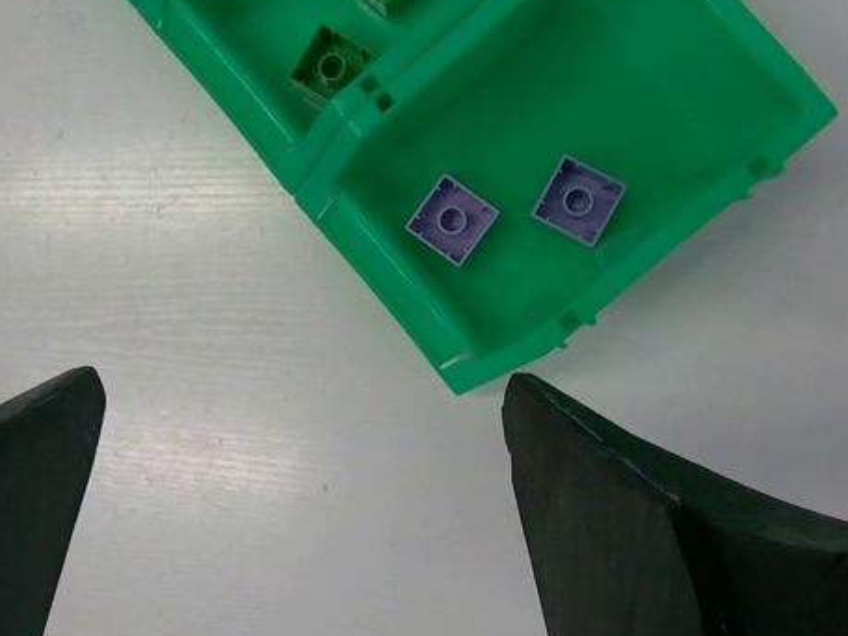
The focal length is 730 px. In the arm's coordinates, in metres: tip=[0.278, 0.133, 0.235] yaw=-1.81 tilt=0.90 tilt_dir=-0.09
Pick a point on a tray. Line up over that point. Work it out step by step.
Tray: at (664, 60)
Where the gripper would land: (400, 340)
Error right in the image: about 0.119 m
Error up in the image: about 0.125 m
Image right, in the arm's axes = (cos(yaw), sin(yaw)) = (cos(-1.81), sin(-1.81)) = (-0.237, -0.972)
Image up, in the arm's axes = (-sin(yaw), cos(yaw)) = (0.972, -0.237)
Move = error right * image right + error up * image up = 0.119 * (-0.237, -0.972) + 0.125 * (0.972, -0.237) = (0.093, -0.145) m
New position = tip + move = (0.278, 0.133) + (0.093, -0.145) = (0.371, -0.012) m
Distance to move = sqrt(0.093^2 + (-0.145)^2) = 0.172 m
Lined up before the move (within 0.02 m)? 0.172 >= 0.02, so no
